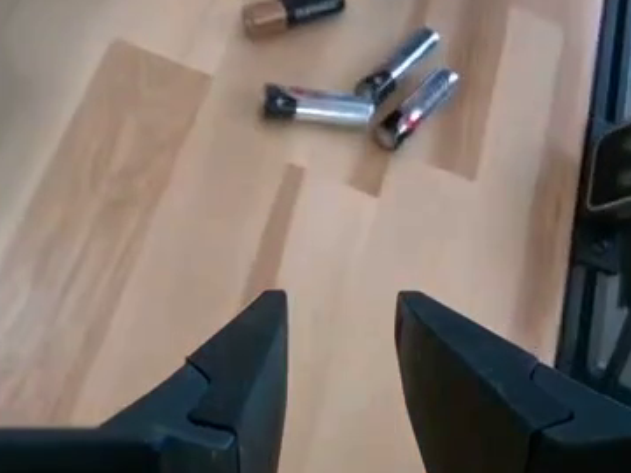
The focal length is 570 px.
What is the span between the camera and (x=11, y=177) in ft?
0.700

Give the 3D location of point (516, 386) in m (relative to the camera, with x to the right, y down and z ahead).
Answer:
(0.024, 0.018, 0.070)

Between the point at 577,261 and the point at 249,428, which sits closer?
the point at 249,428

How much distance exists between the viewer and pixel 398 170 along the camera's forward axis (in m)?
0.263

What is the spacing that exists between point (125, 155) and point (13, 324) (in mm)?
78

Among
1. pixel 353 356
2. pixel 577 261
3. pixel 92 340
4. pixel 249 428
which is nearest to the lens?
pixel 249 428

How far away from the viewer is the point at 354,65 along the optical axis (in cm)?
27.0

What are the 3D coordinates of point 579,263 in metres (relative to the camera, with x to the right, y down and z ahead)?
(0.125, 0.013, 0.276)

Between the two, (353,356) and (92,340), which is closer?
(92,340)

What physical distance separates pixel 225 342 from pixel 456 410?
33 mm

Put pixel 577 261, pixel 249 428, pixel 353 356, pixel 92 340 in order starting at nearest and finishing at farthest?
pixel 249 428
pixel 92 340
pixel 353 356
pixel 577 261

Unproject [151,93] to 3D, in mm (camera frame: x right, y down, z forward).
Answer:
(-70, -61, 238)

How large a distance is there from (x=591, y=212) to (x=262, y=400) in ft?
0.774

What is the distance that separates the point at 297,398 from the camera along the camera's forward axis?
0.224 m

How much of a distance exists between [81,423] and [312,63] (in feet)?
0.594

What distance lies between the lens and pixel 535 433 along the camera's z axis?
0.197ft

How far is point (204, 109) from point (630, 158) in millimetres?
190

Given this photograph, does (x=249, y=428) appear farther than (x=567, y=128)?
No

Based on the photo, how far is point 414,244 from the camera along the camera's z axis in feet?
0.839

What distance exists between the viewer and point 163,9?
0.249 metres

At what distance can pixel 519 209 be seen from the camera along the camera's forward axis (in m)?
0.276

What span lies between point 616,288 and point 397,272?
0.100 m

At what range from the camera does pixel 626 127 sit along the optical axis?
0.878 ft
